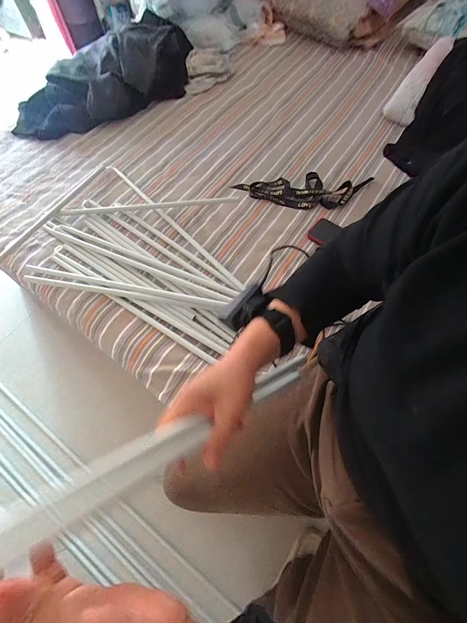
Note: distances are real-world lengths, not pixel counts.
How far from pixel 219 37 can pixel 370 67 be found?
1.999 ft

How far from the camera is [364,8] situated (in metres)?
1.16

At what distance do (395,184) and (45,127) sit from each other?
1.20 metres

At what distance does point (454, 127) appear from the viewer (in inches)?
36.47

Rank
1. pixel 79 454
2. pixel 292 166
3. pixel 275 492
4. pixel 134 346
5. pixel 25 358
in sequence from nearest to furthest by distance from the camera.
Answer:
pixel 275 492 → pixel 134 346 → pixel 292 166 → pixel 79 454 → pixel 25 358

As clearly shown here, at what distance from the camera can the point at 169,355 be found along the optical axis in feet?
2.13

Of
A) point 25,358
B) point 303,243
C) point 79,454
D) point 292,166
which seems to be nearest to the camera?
point 303,243

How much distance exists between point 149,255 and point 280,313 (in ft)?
1.71

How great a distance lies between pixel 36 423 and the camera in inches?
43.25

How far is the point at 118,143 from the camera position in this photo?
98.3 cm

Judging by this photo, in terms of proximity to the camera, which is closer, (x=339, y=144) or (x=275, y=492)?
(x=275, y=492)

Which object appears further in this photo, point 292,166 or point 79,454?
point 79,454

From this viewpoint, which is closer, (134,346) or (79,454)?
(134,346)

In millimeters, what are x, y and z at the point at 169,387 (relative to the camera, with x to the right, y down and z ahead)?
(-138, 164, 630)

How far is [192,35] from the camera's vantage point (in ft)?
3.93

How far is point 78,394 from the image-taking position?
1.13 m

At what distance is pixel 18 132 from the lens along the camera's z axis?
1.05 meters

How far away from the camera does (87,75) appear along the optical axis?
99.9 cm

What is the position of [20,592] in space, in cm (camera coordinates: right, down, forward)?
(-9.5, 12.6, 13.0)

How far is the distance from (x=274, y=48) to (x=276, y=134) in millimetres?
524

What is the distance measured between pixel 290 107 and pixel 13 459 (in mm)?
1628

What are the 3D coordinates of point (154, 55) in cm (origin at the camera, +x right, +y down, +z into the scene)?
(-27.8, -89.9, 102.3)

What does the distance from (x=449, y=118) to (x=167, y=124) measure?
0.94 metres
